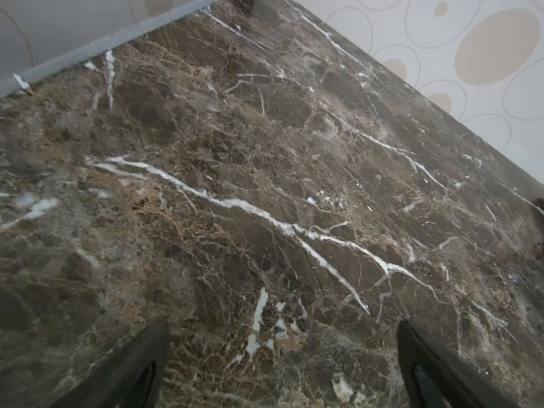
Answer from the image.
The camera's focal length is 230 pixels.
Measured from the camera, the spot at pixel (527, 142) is 43.1 cm away.
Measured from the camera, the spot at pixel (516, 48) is 35.7 cm away.
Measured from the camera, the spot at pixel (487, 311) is 22.6 cm away.
